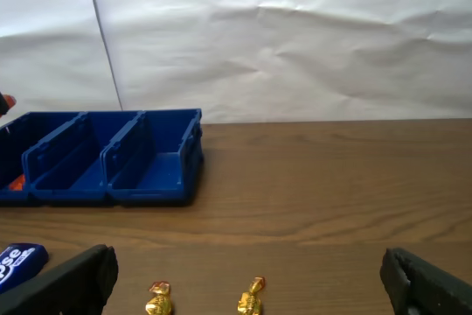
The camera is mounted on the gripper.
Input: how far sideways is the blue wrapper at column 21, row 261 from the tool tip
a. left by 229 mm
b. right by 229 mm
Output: a
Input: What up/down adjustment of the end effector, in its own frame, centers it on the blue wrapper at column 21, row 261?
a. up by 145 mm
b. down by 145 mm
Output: b
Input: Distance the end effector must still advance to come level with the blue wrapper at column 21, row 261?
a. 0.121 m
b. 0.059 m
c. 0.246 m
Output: a
